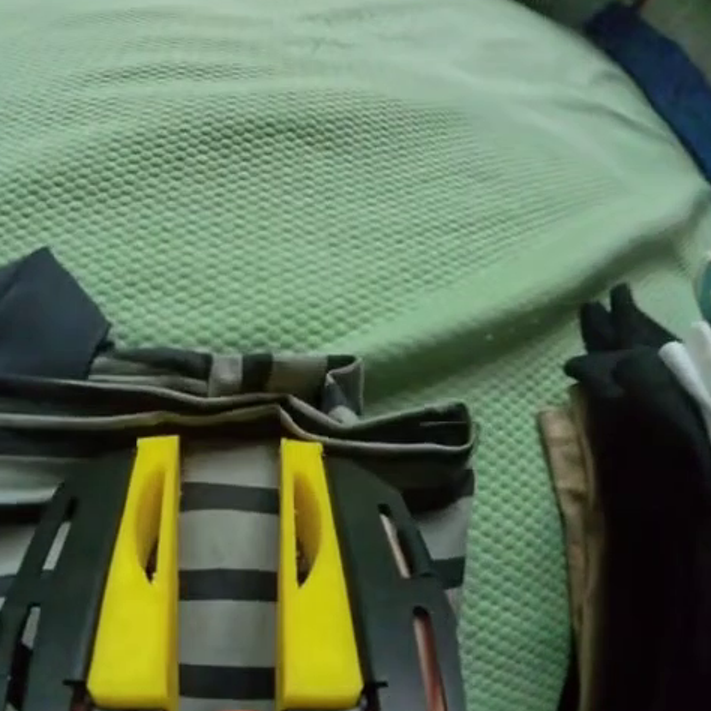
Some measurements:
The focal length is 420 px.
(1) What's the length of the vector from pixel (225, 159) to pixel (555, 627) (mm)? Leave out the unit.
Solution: 268
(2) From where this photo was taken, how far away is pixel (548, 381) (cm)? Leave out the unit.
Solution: 20.4
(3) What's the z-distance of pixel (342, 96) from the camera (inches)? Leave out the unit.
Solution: 9.9
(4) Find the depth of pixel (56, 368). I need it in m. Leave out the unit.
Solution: 0.118
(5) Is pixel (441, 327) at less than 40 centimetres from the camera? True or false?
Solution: True
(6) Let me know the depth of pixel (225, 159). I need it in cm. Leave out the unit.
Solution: 19.8
